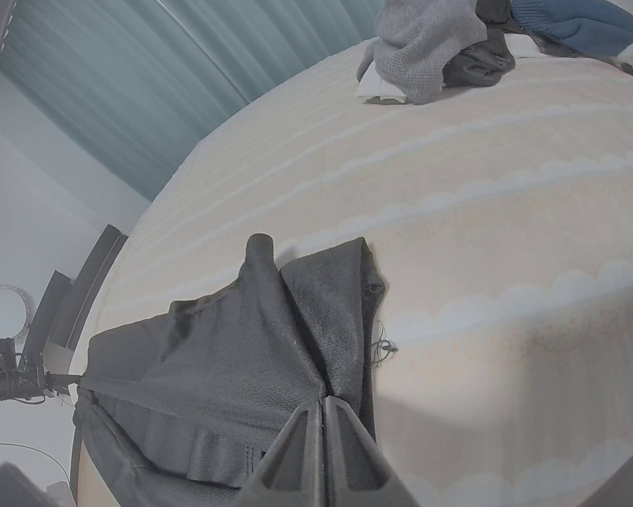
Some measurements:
the point at (x=347, y=229) camera depth:
6.5 inches.
the point at (x=175, y=103) to the point at (x=428, y=343) dist:
77.4 inches.
the point at (x=296, y=239) distance to camera:
7.4 inches.
depth reading for the point at (x=428, y=343):
3.7 inches.
the point at (x=218, y=194) distance from lens:
15.0 inches.
nearest to cam (the point at (x=505, y=370)|the point at (x=197, y=349)):
The point at (x=505, y=370).
the point at (x=175, y=103) z distance from camera:
52.1 inches.
d(the point at (x=347, y=229), the point at (x=197, y=349)):
6.0 inches.
